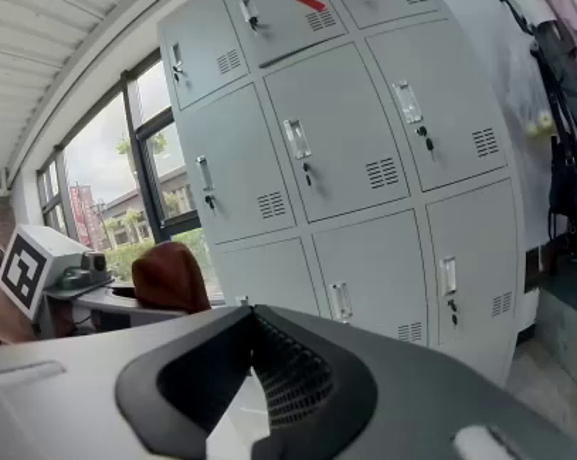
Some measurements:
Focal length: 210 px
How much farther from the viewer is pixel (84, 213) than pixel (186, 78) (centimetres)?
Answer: 147.9 cm
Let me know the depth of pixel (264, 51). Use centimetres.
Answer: 46.6 cm
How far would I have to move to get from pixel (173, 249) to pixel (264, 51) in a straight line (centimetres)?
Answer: 58.1 cm
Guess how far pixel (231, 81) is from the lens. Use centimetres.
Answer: 50.3 cm
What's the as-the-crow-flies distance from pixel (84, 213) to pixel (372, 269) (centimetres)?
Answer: 316.9 cm
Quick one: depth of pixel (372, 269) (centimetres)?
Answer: 53.8 cm
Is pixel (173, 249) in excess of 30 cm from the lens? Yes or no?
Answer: No
